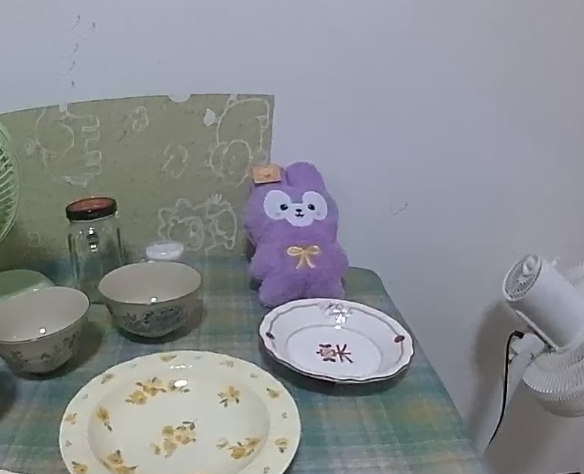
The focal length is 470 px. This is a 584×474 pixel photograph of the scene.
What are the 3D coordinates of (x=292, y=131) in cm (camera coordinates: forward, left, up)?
(70.6, -0.5, 16.4)

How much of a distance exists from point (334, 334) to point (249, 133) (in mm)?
331

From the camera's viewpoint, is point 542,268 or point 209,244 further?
point 209,244

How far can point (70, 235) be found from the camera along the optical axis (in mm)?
573

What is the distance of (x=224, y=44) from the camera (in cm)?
65.1

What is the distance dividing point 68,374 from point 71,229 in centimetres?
21.1

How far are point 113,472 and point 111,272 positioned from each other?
0.983 feet

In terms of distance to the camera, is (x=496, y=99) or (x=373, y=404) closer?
(x=373, y=404)

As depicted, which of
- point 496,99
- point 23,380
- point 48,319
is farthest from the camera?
point 496,99

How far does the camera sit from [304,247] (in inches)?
24.63

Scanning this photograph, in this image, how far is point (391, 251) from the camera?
79.3 cm

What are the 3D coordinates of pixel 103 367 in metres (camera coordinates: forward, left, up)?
(0.467, 0.207, -0.139)

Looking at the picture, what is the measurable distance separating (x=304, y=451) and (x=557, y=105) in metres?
0.751

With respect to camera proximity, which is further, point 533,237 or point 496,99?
point 533,237

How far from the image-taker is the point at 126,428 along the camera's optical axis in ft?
1.200

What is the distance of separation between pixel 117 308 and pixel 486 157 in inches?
25.08

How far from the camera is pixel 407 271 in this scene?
31.87 inches

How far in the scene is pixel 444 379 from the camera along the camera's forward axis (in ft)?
2.955

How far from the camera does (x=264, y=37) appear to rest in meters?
0.655

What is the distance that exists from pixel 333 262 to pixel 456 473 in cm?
33.9

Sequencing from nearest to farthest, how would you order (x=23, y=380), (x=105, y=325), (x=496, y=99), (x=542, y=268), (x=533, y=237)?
(x=23, y=380) → (x=105, y=325) → (x=542, y=268) → (x=496, y=99) → (x=533, y=237)

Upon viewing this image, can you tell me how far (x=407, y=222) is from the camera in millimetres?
779

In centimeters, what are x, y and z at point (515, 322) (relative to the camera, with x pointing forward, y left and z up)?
(87.7, -46.9, -14.7)
